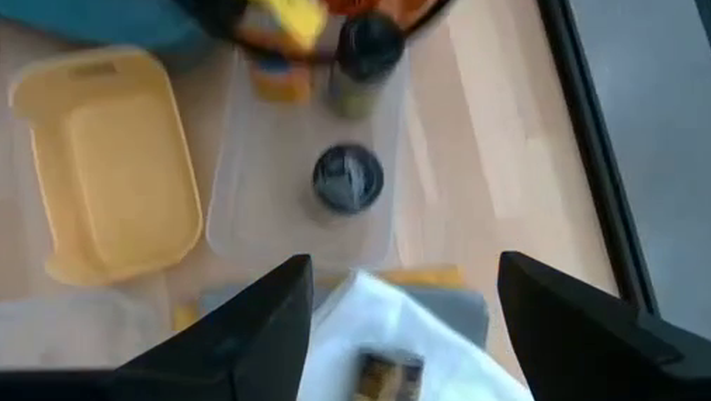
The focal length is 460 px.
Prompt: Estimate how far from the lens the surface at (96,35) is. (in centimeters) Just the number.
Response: 33.6

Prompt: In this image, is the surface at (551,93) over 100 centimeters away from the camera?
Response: No.

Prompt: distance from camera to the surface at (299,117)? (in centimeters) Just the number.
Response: 39.4

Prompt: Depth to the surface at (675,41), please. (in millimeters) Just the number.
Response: 1392

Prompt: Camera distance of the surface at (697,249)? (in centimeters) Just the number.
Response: 128.5

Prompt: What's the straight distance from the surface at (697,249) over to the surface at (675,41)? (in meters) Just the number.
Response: 0.648

